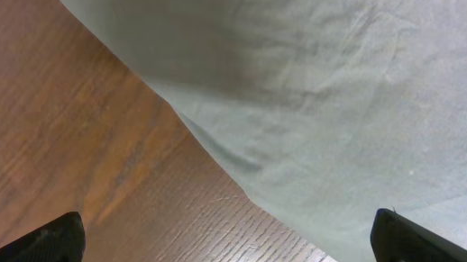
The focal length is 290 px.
Still short of the grey cloth located at (331, 72) after the jaws advance 5 centimetres straight ahead?
yes

Would you say the end effector should go up or down, in its camera view, to point directly at the grey cloth located at (331, 72)? Answer in a sentence.
In the gripper's camera frame, the direction toward the grey cloth located at (331, 72) is up.

What left-right shift would put the TCP in line with the grey cloth located at (331, 72)? Report lengths in centimetres. Answer in a sentence.
Laterally, the grey cloth located at (331, 72) lies away from the gripper tips by 6.6 centimetres to the right.

